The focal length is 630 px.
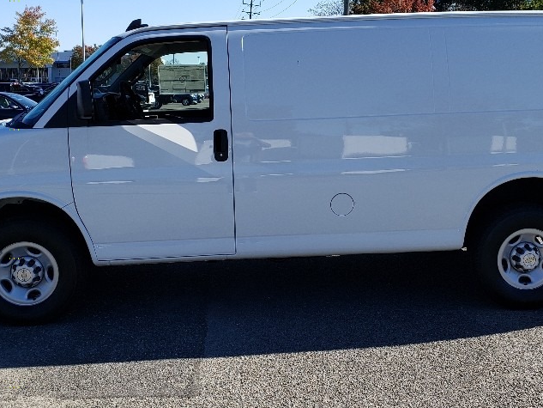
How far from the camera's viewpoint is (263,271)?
6021mm

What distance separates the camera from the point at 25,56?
61805 mm

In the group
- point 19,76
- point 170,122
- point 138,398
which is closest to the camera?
point 138,398

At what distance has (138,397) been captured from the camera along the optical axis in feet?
12.2

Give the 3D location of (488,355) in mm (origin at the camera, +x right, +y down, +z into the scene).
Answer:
(1405, 972, 4133)

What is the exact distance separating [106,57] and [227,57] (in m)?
0.89

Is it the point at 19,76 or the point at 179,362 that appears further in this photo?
the point at 19,76

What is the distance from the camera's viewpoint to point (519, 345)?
168 inches

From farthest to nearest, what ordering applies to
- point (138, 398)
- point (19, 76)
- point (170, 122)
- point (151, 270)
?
point (19, 76), point (151, 270), point (170, 122), point (138, 398)

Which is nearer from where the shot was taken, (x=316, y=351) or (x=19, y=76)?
(x=316, y=351)

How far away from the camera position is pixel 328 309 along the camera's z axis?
498cm

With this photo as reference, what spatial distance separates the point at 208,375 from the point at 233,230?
3.67 ft

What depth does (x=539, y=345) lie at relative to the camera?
168 inches

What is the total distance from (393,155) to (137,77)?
2182 mm

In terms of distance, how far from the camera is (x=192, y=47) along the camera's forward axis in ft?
15.7

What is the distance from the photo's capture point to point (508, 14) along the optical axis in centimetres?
469

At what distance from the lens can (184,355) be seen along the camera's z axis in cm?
423

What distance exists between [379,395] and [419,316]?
1.28m

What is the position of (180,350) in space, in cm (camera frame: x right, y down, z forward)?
(-61, 98, 432)

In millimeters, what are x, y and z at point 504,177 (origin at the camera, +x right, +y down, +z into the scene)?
(1747, -202, 4682)

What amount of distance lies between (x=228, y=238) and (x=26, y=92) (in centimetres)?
3190

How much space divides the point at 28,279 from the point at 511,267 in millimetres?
3650

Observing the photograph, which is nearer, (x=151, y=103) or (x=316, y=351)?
(x=316, y=351)
